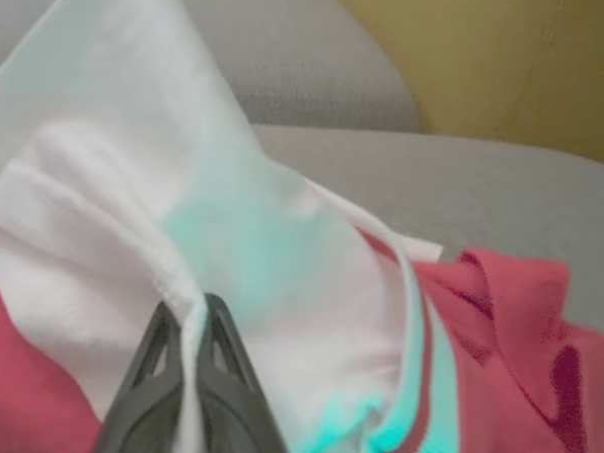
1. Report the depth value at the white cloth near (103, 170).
~109 mm
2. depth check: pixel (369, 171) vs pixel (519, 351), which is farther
pixel (369, 171)
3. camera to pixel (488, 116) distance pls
~523 mm
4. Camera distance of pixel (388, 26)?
~695 mm
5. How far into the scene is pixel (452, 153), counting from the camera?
~355 mm
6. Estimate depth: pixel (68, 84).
~118 mm
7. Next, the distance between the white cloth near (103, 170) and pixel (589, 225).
~274 mm
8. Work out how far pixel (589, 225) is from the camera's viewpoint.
~302 mm
